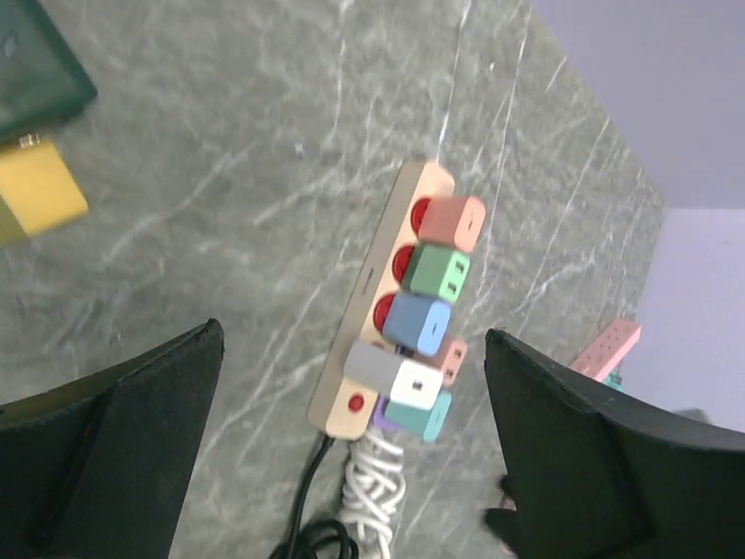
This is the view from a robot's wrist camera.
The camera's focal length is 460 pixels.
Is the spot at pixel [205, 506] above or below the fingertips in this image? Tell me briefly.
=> The spot at pixel [205, 506] appears below the fingertips in the image.
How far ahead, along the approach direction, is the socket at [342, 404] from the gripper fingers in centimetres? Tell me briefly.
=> About 7.9 centimetres, forward only.
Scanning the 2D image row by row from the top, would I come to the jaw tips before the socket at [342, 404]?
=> Yes.
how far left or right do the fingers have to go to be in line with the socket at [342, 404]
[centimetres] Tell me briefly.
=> That's 1.8 centimetres to the left.
